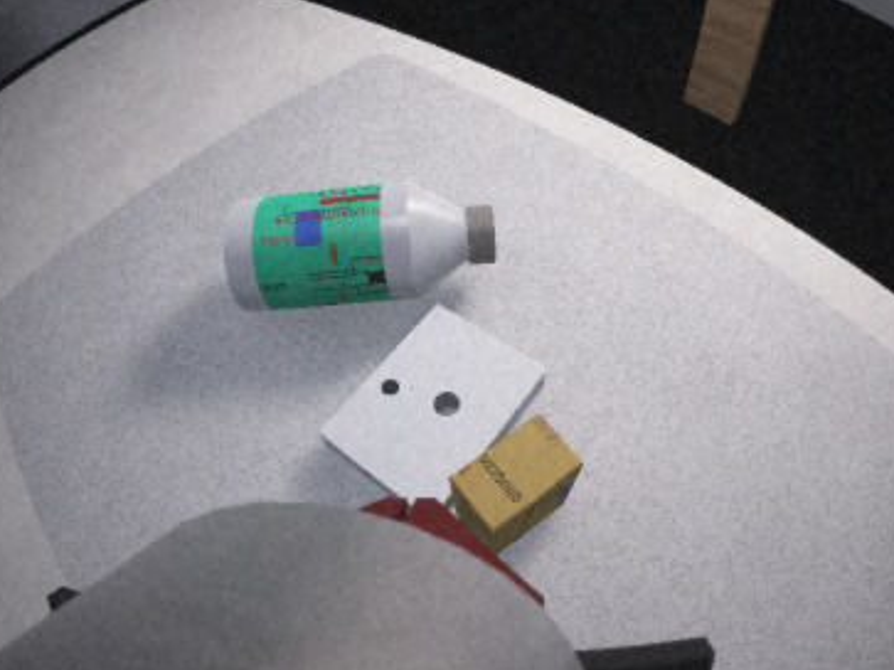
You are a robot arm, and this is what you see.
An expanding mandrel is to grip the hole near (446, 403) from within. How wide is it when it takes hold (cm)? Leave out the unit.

1.2

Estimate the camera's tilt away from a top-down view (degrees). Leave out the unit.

33

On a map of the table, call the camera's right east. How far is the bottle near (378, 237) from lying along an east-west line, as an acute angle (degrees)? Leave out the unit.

3

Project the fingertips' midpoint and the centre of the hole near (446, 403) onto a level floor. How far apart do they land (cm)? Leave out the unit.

5.9

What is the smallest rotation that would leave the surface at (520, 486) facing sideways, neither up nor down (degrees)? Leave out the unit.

90

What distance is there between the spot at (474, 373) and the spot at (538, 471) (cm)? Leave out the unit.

7.5

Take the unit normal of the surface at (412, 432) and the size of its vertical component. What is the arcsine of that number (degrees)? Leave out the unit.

90

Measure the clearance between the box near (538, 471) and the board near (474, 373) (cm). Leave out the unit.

0.4

